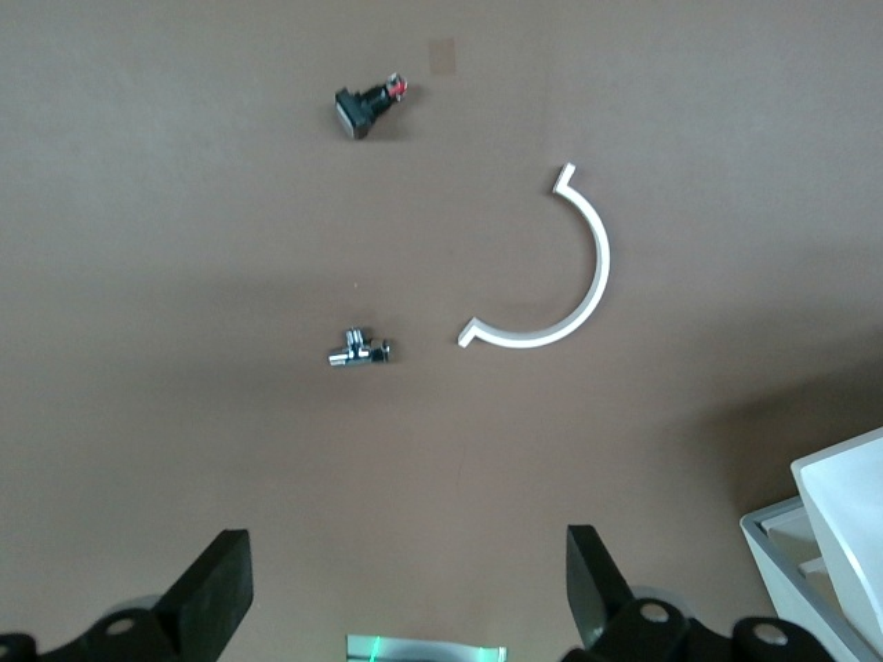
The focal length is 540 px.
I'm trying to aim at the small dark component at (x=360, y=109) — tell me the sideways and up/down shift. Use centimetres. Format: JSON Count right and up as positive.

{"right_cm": -6.2, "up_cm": 22.7}

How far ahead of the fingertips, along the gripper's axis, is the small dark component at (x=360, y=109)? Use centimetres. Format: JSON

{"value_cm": 30.4}

